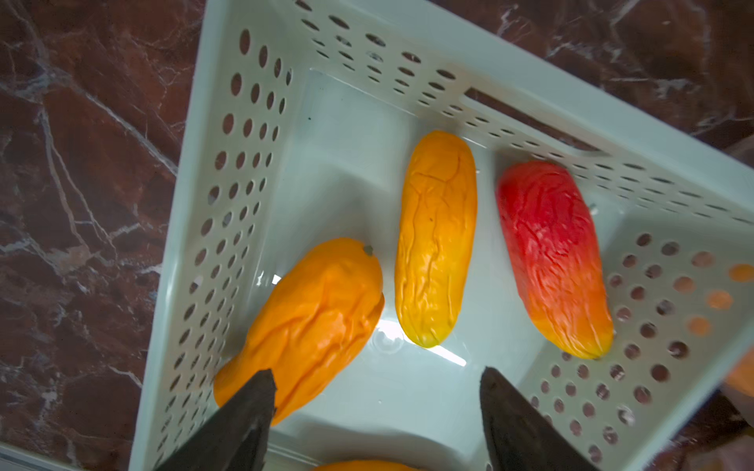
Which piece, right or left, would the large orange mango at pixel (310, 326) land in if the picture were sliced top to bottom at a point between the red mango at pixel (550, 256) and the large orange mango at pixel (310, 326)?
left
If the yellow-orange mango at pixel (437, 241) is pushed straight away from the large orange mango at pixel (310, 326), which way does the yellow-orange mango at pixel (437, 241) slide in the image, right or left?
right
